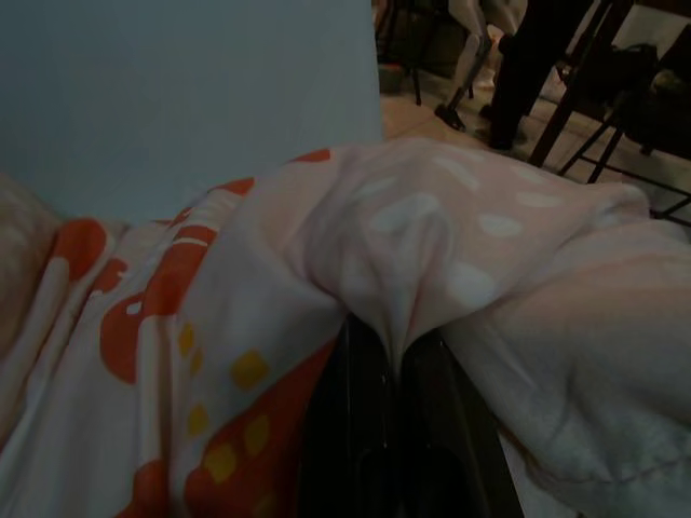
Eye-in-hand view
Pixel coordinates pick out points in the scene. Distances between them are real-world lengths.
[request] Length of the straight line joining the spot at (516, 442) and the spot at (628, 235)? Use a full sentence.
[reply] The Euclidean distance from the spot at (516, 442) to the spot at (628, 235) measures 5.7 cm.
[request] What is the Euclidean distance between the spot at (352, 253) and the spot at (605, 499)? Use a full sentence.
[reply] From the spot at (352, 253) to the spot at (605, 499) it is 6.7 cm.
[request] What's the z-distance of the spot at (352, 253) from the camera? Use a full sentence.
[reply] Seen from the camera, the spot at (352, 253) lies at a depth of 9.4 cm.
[request] I need to know if the spot at (628, 235) is closer than 30 cm to the camera.
[reply] yep
[request] Compare the depth of the spot at (516, 442) and the spot at (430, 144); which is closer to the camera? Use a full sentence.
[reply] Of the spot at (516, 442) and the spot at (430, 144), nearest the camera position is the spot at (516, 442).
